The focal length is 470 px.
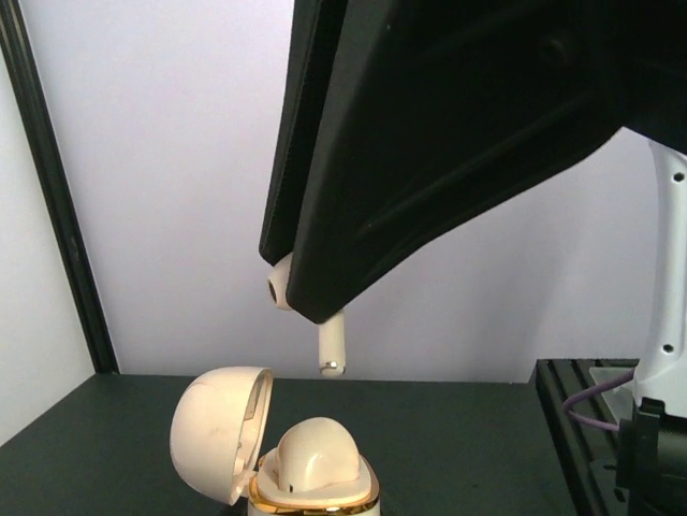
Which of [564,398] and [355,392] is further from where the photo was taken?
[355,392]

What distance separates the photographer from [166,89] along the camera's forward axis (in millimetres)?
652

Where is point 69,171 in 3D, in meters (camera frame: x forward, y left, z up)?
(0.721, 0.443, 0.139)

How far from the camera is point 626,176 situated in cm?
57.6

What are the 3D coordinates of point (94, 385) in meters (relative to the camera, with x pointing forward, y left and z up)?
(0.740, 0.411, -0.210)

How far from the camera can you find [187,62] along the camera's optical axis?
636 millimetres

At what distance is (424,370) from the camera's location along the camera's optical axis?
2.247ft

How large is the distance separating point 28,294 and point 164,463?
0.356 metres

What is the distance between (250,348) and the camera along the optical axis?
28.92 inches

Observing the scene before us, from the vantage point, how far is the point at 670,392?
0.310 m

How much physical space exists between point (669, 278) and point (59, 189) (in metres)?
0.786

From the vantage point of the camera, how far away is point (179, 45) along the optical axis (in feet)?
2.072

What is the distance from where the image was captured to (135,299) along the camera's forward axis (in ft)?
2.493

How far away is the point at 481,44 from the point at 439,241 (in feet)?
1.874

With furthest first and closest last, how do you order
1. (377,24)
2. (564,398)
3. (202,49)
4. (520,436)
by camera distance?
(202,49) > (564,398) > (520,436) > (377,24)

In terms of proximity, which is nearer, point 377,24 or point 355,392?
point 377,24

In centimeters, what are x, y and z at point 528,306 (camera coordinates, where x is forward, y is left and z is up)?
(63.9, -24.5, -6.5)

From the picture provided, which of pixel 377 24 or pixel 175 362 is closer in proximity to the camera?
pixel 377 24

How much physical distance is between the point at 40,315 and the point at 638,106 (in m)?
0.815

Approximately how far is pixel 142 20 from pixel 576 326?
2.372 feet

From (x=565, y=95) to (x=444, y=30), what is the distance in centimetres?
2.6

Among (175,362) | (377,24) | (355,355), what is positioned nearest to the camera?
(377,24)

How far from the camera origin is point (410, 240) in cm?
9.8
